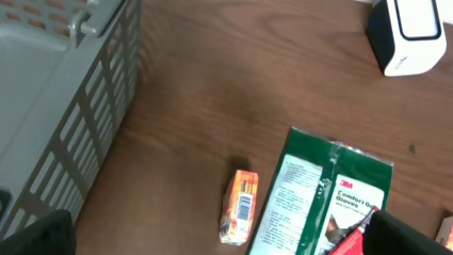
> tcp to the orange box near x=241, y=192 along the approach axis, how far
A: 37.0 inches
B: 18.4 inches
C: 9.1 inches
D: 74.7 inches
C
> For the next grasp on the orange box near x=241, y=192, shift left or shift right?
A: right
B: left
A
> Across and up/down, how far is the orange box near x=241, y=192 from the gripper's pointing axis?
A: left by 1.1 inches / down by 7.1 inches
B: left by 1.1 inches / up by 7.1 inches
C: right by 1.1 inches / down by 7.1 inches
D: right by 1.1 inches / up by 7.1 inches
C
